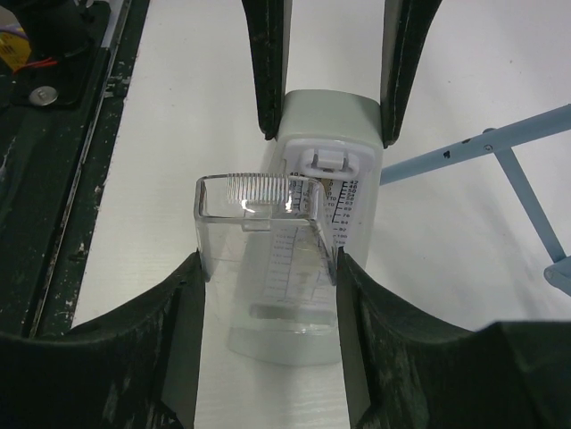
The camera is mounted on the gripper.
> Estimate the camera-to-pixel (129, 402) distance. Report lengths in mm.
approximately 68 mm
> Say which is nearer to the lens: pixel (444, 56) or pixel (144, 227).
pixel (144, 227)
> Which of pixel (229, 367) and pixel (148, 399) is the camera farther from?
pixel (229, 367)
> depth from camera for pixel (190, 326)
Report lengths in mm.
approximately 109 mm
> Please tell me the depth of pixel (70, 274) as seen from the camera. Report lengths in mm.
approximately 298 mm
